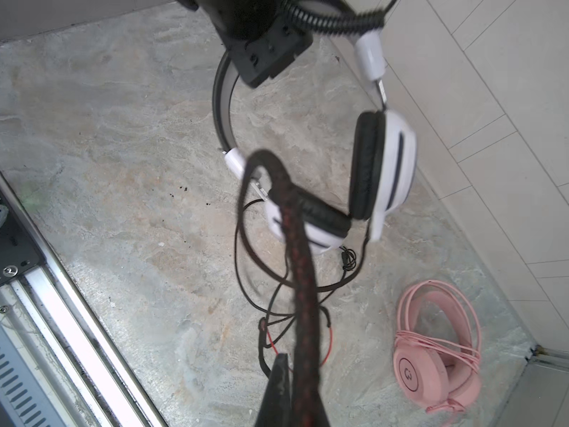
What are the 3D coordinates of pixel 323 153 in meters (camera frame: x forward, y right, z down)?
(0.557, 0.089, -0.126)

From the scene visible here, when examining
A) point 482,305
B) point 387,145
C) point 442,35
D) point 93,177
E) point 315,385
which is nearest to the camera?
point 315,385

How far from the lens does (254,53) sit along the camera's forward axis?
0.205m

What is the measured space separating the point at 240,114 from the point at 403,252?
0.466m

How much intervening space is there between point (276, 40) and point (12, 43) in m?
0.543

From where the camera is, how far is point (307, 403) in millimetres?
64

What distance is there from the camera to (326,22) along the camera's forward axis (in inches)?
7.21

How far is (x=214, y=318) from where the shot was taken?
40.9 cm

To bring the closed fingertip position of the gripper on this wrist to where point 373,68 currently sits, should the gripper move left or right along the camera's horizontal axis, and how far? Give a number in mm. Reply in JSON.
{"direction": "right", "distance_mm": 75}

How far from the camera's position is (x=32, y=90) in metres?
0.434

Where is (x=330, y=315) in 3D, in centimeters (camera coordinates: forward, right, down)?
(46.3, 9.2, 19.2)

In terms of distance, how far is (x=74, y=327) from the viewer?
356mm

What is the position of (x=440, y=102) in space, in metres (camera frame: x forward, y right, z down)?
(0.538, 0.347, -0.227)

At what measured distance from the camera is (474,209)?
1.904ft

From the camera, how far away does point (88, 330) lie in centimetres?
36.2

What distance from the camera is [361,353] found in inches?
18.07

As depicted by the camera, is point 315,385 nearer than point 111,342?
Yes

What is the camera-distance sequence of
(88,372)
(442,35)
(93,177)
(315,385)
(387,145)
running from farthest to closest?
1. (442,35)
2. (93,177)
3. (88,372)
4. (387,145)
5. (315,385)

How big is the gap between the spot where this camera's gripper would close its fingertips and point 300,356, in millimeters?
26

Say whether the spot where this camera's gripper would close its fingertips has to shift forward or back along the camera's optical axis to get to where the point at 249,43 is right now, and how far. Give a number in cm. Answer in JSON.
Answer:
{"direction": "forward", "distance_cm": 11.3}

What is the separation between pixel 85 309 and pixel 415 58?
764 millimetres

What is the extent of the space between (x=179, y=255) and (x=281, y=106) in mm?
370

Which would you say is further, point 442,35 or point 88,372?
point 442,35

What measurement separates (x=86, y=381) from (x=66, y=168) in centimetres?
31.6

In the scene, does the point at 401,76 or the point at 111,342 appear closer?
the point at 111,342

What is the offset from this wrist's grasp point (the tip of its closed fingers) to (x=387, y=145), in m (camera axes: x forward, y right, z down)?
(0.116, 0.087, -0.110)

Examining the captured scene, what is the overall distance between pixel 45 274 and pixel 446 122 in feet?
2.619
